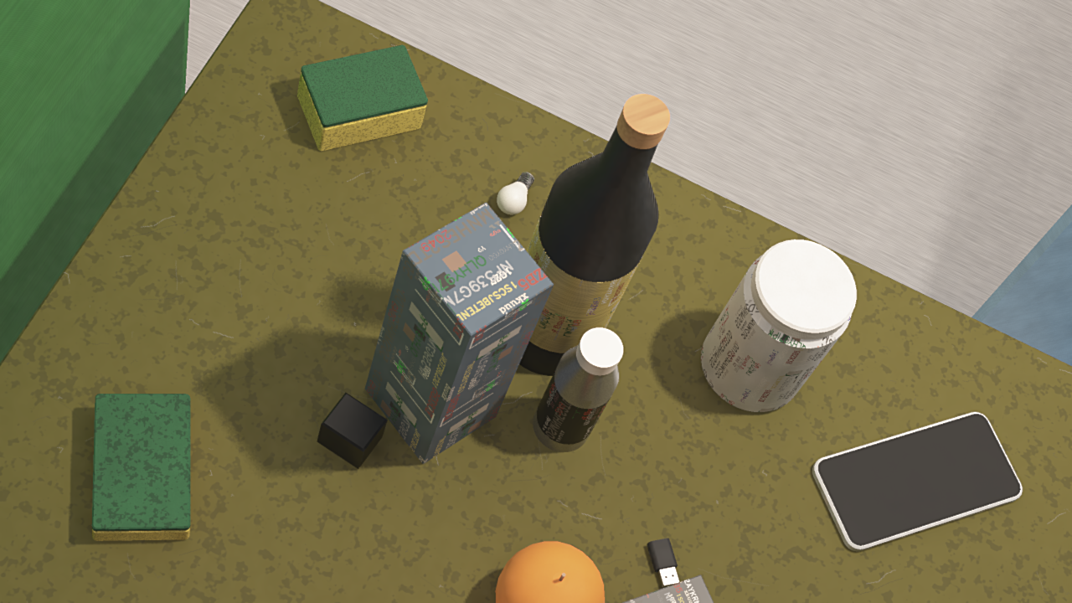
[INFO] pixel 184,473 ↔ the phone located at 916,481 distance: 55 cm
[INFO] the sponge located at 141,467 camera distance: 125 cm
[INFO] distance camera to the phone located at 916,481: 139 cm
[INFO] pixel 554,198 to the bottle located at 579,391 dist: 14 cm
[INFO] the bottle located at 579,391 distance from lens: 127 cm
[INFO] pixel 385,318 z distance from camera: 124 cm
[INFO] camera proximity pixel 554,198 vs pixel 354,11: pixel 554,198
[INFO] pixel 863,555 depth (from camera): 136 cm
